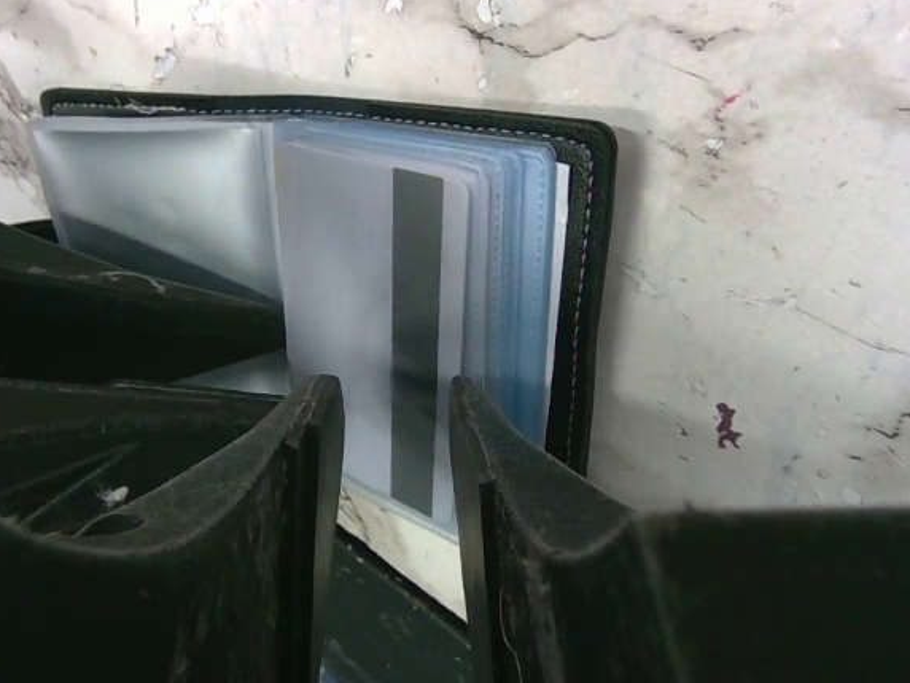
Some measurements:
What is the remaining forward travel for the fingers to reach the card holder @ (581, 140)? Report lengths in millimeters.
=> roughly 24 millimeters
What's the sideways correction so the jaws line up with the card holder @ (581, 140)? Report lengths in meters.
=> 0.035 meters right
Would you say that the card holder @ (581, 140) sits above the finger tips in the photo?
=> yes
